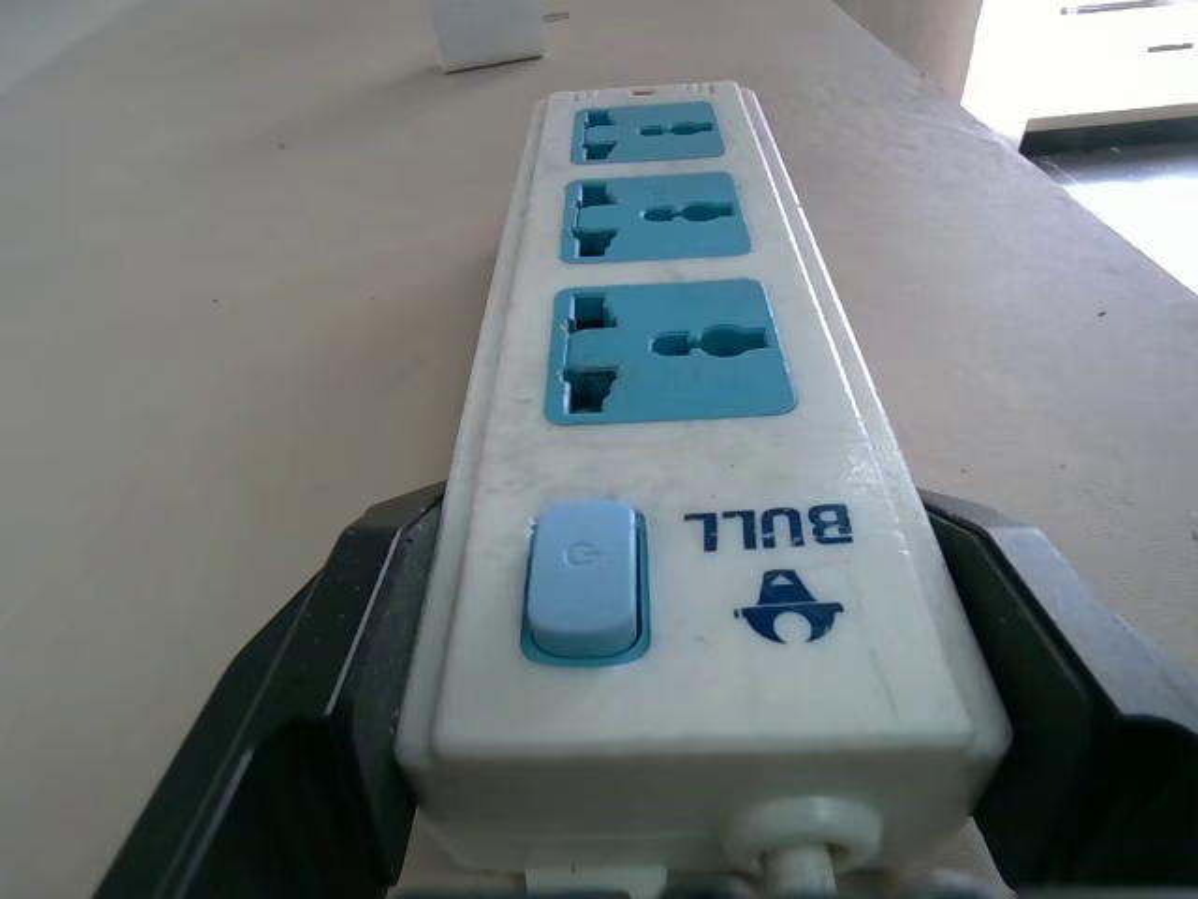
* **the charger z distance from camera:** 30.3 cm
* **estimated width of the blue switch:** 1.3 cm
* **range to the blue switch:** 7.4 cm
